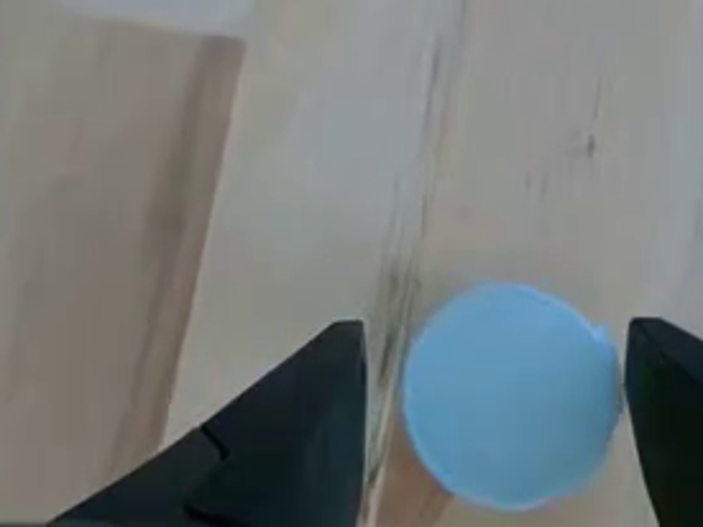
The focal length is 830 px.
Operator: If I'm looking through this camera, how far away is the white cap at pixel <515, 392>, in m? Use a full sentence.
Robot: The estimated depth of the white cap at pixel <515, 392> from the camera is 0.100 metres.
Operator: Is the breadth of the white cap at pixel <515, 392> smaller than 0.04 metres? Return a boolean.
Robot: True
